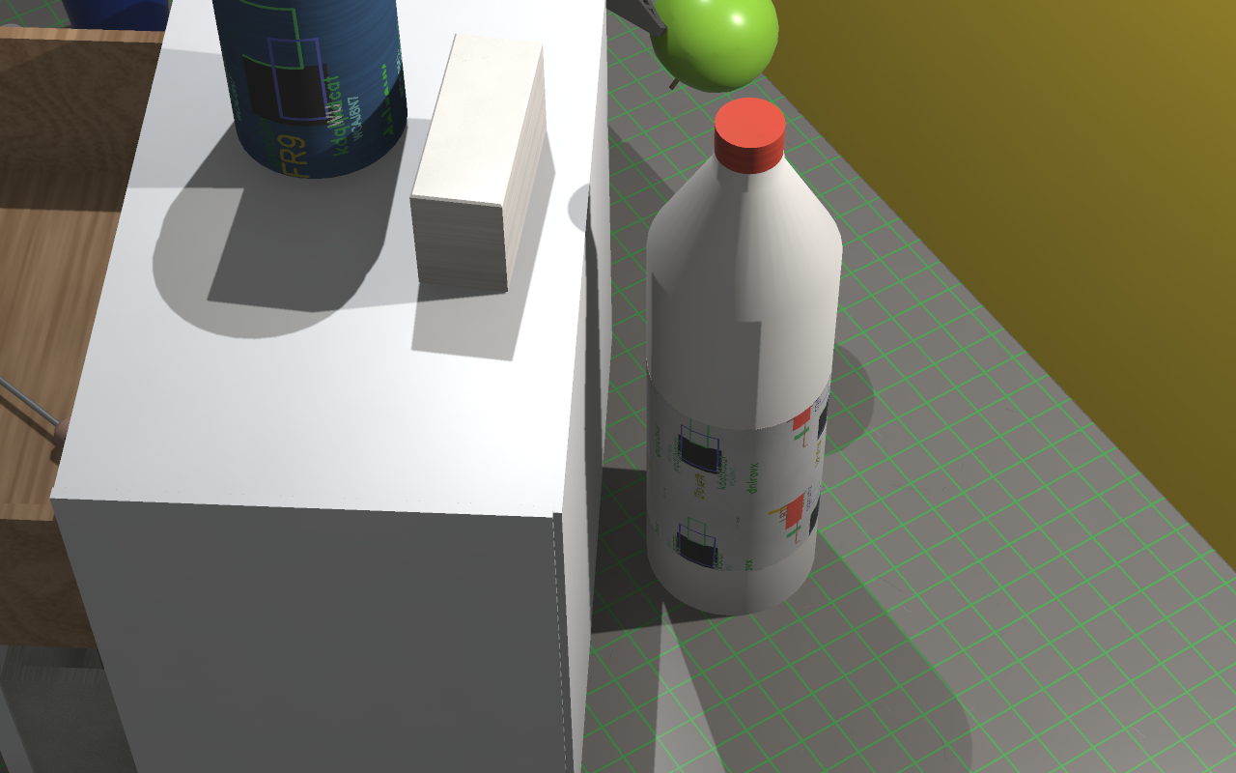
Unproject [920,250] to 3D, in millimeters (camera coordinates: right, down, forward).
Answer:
(174, -78, 1413)

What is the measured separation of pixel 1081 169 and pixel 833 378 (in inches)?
9.40

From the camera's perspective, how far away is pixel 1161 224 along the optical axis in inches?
56.28

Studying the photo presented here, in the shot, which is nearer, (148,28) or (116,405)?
(116,405)

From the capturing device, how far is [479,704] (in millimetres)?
1092

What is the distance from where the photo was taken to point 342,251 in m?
1.068

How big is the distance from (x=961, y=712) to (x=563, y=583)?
0.954 ft

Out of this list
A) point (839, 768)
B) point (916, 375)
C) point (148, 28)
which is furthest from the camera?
point (148, 28)

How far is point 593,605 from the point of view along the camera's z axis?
1.263 m

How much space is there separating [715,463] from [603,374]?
14.2cm

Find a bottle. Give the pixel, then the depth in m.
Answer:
(739, 370), 1.103 m

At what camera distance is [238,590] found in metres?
1.031

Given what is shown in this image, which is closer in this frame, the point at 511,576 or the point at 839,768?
the point at 511,576

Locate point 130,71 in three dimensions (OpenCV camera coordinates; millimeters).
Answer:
(-240, -155, 1210)

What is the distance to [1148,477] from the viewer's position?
5.140 feet

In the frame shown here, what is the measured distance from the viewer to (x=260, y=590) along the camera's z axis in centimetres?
103.0

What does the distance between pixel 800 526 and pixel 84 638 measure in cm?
35.5

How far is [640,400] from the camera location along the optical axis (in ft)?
4.416
